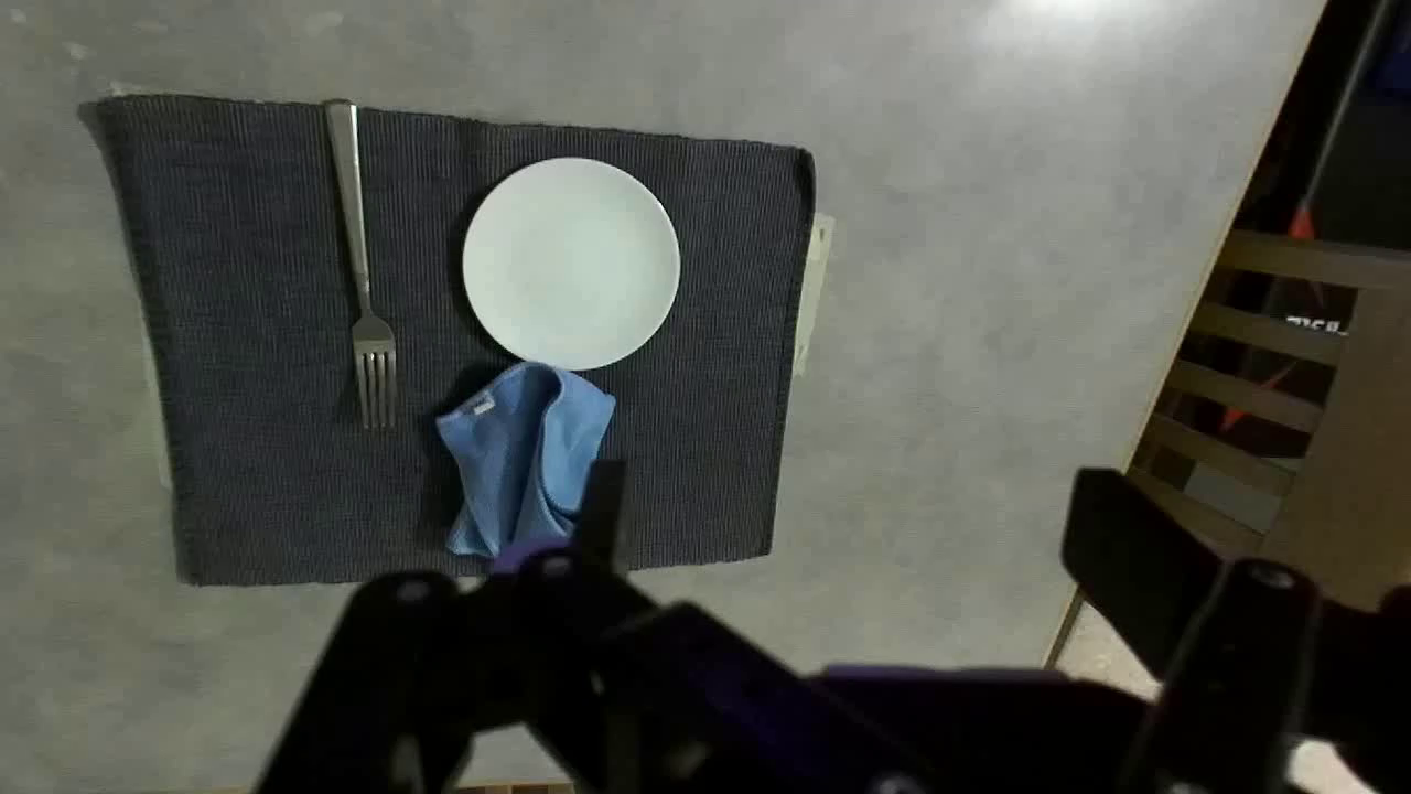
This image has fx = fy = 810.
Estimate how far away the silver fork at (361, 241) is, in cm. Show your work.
Actual span ≈ 20.9 cm
Endpoints: (346, 101), (382, 428)
Span in pixels = √((382 - 346)² + (428 - 101)²) = 329 px
Distance from the camera = focal length × actual span / span in pixels = 810 × 20.9 / 329 = 51.5 cm
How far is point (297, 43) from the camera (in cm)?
45.4
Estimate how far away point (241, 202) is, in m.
0.479
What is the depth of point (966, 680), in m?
0.096
